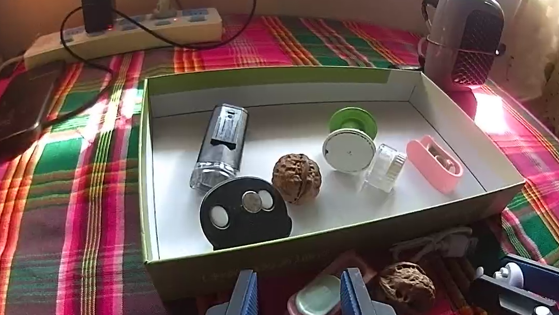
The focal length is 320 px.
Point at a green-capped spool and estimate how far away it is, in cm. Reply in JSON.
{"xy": [351, 116], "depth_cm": 20.7}
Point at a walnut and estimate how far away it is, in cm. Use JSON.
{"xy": [297, 175], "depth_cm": 16.8}
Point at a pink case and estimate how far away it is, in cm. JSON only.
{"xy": [423, 152], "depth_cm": 21.7}
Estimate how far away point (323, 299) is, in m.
0.126
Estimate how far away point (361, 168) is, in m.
0.199
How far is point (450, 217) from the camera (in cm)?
16.9
